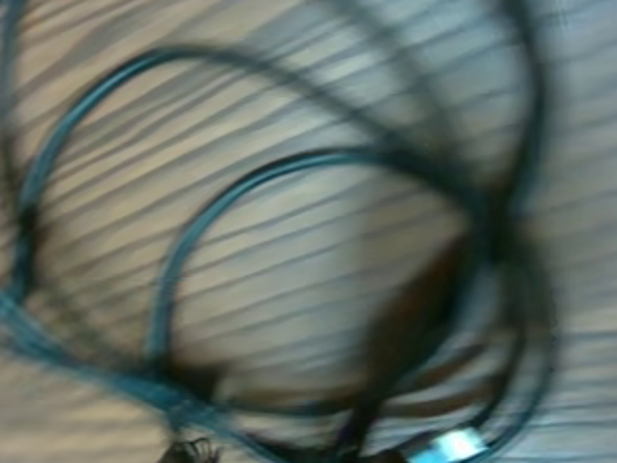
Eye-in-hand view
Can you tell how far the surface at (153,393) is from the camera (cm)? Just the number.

20.9

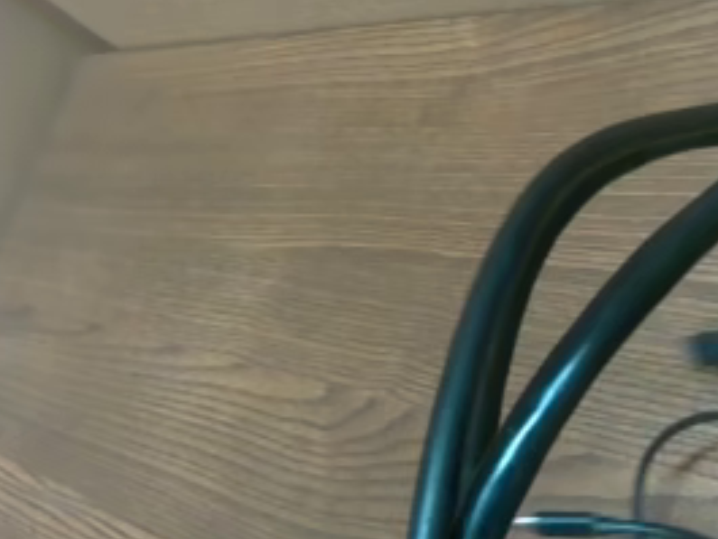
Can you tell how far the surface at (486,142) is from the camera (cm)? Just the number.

52.3

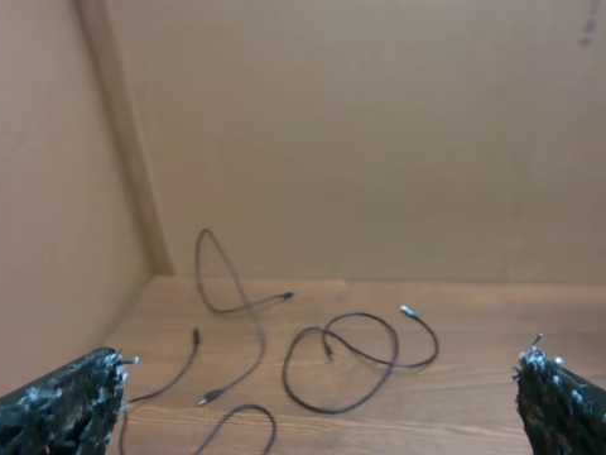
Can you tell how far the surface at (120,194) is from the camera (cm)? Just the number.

95.3

